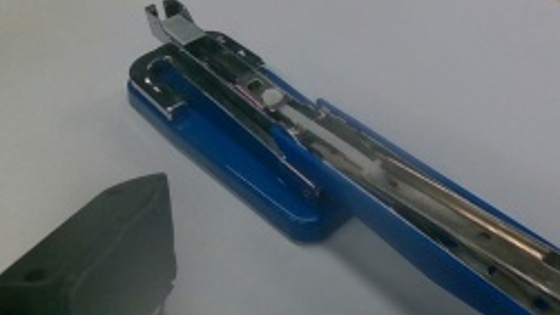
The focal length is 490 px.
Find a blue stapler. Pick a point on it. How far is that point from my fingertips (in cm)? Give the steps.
Where the fingertips would meet: pixel (374, 201), depth: about 11.2 cm
Blue stapler: pixel (311, 168), depth: about 16.8 cm
Forward = object depth - fingertip depth = 16.8 - 11.2 = 5.6 cm
Right of the fingertips: about -1.7 cm
Down from the fingertips: about -0.7 cm
Distance = sqrt(forward^2 + right^2 + down^2) = sqrt(5.6^2 + (-1.7)^2 + (-0.7)^2) = 5.9 cm
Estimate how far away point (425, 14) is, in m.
0.286
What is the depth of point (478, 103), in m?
0.229
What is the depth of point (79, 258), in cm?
6.6
